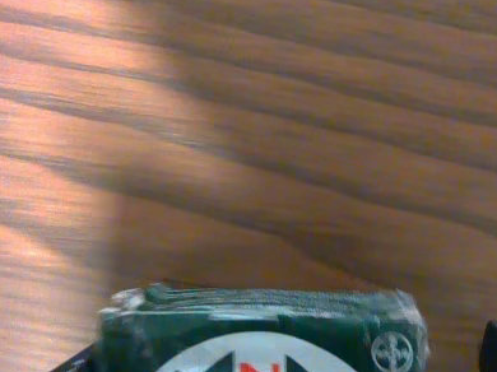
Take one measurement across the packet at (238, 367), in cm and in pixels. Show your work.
Real size ≈ 6.1 cm
Edge pixels: (97, 367), (423, 367)
Apparent size = 423 - 97 = 326 px
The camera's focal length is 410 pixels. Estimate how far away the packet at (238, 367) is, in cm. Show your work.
Distance = focal length * real size / apparent size = 410 * 6.1 / 326 = 7.7 cm
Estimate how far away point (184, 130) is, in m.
0.106
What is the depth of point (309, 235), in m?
0.103
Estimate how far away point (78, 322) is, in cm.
10.5
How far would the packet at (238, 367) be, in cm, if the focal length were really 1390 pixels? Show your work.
Distance = focal length * real size / apparent size = 1390 * 6.1 / 326 = 26.0 cm
